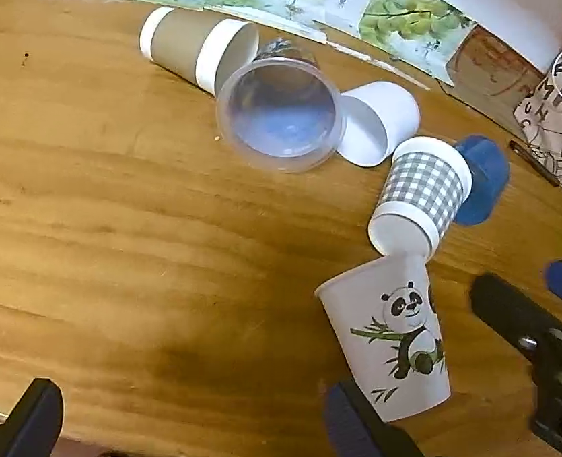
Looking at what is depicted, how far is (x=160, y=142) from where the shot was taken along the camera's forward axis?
11.45 inches

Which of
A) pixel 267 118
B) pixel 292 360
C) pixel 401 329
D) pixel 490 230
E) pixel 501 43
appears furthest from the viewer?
pixel 501 43

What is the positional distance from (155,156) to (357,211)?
0.524ft

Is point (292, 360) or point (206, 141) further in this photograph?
point (206, 141)

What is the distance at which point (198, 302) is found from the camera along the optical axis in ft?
0.77

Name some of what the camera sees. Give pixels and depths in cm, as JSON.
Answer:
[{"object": "brown sleeved cup", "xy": [198, 49], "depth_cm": 29.4}]

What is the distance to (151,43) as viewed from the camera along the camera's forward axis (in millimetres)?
309

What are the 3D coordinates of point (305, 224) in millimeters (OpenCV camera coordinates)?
(17, -3, 297)

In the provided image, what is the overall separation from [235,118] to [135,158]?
80 mm

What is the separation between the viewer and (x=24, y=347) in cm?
18.0

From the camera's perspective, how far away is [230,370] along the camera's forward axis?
0.22 meters

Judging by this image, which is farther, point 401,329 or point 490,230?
point 490,230

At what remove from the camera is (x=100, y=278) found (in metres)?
0.22

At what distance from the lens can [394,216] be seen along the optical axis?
27.8 cm

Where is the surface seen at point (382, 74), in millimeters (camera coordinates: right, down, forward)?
(134, -192, 486)

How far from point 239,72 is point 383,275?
0.16 metres

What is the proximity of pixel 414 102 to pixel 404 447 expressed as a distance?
0.35 m

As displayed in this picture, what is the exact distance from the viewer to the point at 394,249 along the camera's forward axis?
298 mm
